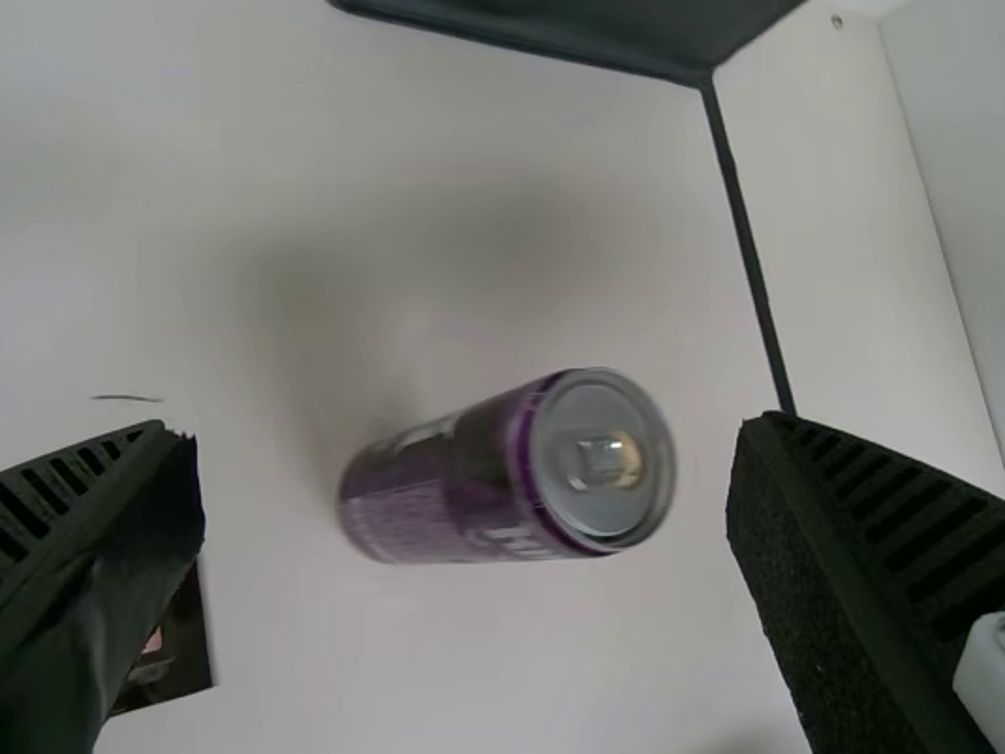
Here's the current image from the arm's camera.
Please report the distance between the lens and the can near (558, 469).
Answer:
20.7 centimeters
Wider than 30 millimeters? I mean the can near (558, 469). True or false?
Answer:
true
